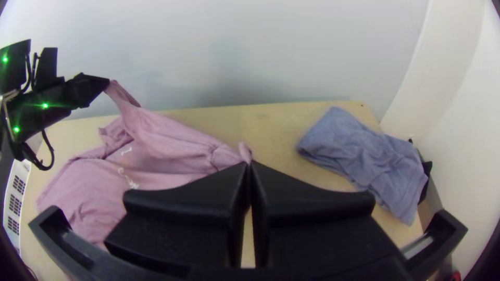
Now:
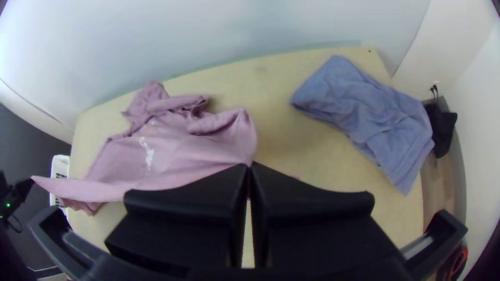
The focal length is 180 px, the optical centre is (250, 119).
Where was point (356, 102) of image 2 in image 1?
[359, 147]
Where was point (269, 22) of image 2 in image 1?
[274, 69]
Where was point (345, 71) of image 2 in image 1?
[346, 120]
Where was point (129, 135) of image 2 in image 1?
[104, 158]
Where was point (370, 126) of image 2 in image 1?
[373, 168]
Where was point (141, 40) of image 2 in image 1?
[142, 58]
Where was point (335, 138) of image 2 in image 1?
[339, 183]
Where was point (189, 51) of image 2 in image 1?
[187, 85]
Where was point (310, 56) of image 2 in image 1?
[309, 107]
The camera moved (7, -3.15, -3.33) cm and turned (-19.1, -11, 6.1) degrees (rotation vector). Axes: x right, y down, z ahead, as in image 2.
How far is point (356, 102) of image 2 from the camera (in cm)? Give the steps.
In image 1: (359, 147)
Lens distortion: too large to triangulate
Estimated depth ≈ 27.5 cm
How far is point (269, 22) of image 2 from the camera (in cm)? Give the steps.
In image 1: (274, 69)
Lens distortion: too large to triangulate
Estimated depth ≈ 38.2 cm
